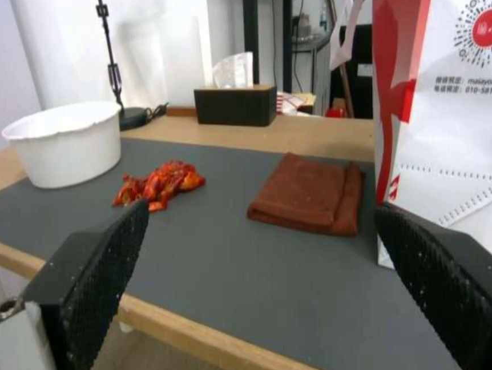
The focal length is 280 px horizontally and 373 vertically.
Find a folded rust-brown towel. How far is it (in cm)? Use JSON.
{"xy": [307, 195], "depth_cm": 44.5}
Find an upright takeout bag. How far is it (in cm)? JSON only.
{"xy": [452, 120], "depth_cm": 26.0}
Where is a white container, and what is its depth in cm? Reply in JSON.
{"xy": [65, 140], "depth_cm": 53.9}
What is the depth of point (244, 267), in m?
0.35
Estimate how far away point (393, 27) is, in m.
0.30
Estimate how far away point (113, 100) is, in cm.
111.9
